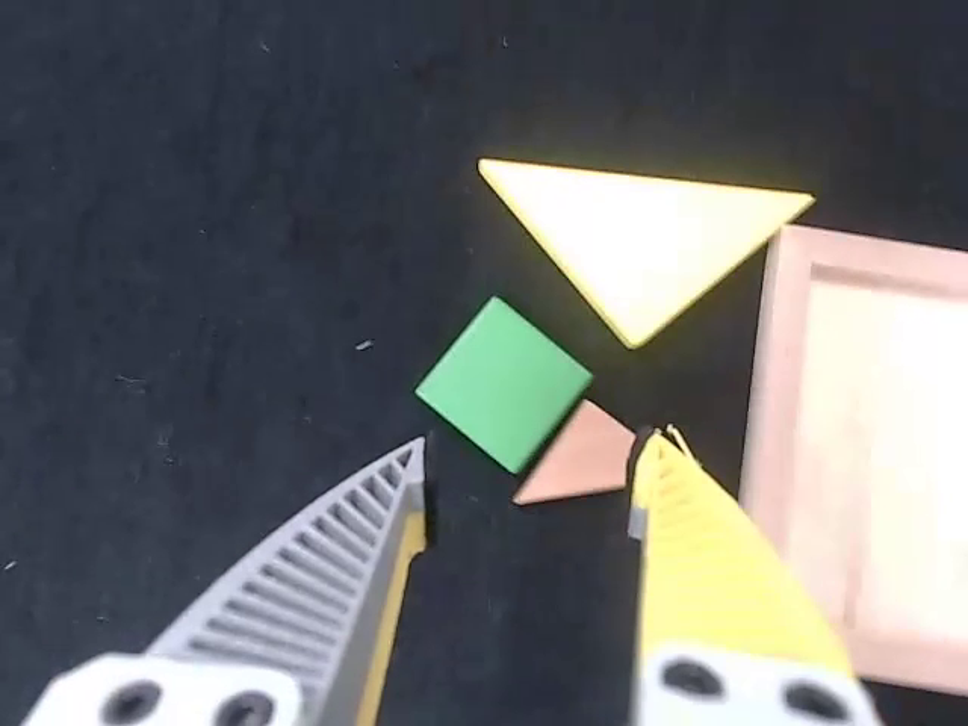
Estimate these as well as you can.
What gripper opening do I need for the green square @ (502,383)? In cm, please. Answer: 3.6
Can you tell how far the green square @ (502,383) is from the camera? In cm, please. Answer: 18.6
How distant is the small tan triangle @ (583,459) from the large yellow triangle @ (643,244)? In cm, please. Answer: 6.2
